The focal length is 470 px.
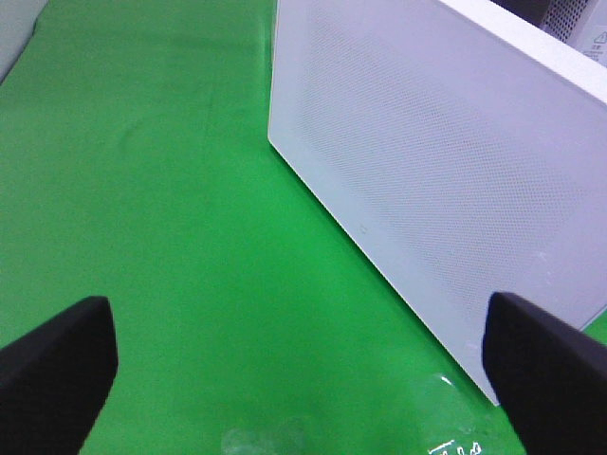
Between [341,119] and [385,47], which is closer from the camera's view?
[385,47]

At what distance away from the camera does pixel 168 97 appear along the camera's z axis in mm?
583

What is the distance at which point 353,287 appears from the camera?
0.418m

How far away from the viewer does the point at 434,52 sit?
27.8cm

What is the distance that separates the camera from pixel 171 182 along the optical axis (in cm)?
48.8

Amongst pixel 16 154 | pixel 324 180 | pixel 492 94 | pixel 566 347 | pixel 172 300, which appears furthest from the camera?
pixel 16 154

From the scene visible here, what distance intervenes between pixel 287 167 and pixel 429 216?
0.216 m

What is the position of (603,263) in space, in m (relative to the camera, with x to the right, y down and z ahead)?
(0.150, 0.028, 0.235)

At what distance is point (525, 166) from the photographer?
25.3 centimetres

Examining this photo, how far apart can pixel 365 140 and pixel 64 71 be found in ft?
1.444

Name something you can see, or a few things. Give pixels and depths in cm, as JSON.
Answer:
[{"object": "door", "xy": [426, 171], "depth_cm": 32.0}]

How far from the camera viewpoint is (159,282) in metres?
0.408

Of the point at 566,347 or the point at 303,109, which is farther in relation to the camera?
the point at 303,109

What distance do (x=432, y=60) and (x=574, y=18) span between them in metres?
0.317

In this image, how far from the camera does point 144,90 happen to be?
0.588 metres

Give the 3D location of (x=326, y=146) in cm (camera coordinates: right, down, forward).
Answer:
(2.2, -5.4, 41.9)

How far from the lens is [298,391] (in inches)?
13.94

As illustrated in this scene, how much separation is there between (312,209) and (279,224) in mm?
39
